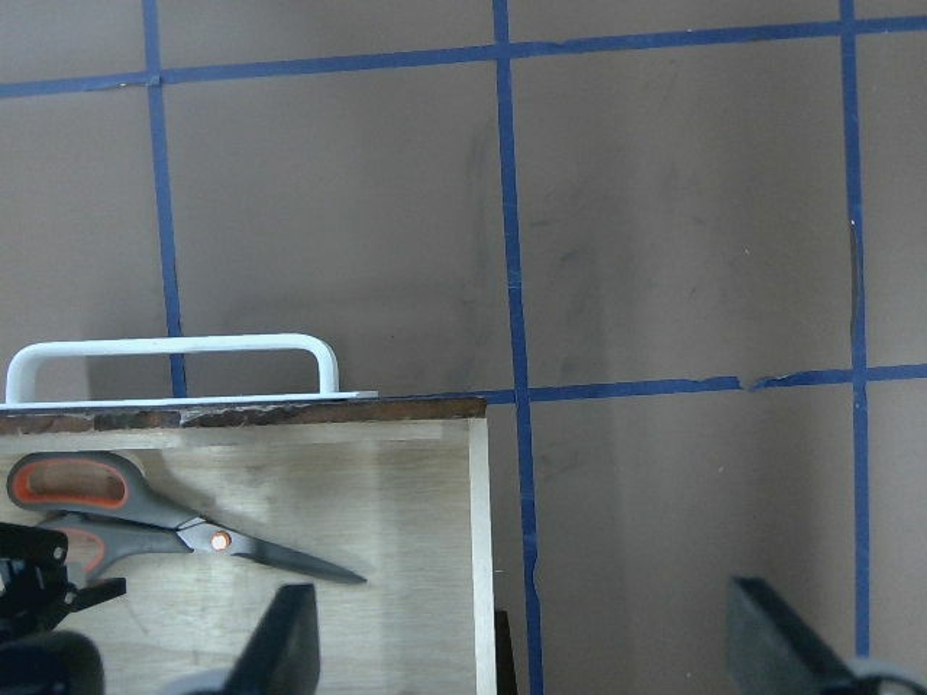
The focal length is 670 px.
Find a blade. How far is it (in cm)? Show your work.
Position in the image: (197, 536)
Edges: (179, 531), (351, 571)
Span in the image = √((351 − 179)² + (571 − 531)²) = 177 px
Actual span ≈ 9.6 cm
Depth = focal length × actual span ÷ span in the image = 670 × 9.6 ÷ 177 = 36.3 cm
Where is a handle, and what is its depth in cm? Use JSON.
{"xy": [102, 484], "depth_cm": 36.9}
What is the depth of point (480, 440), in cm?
31.4
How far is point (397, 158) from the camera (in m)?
0.469
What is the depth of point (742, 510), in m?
0.483
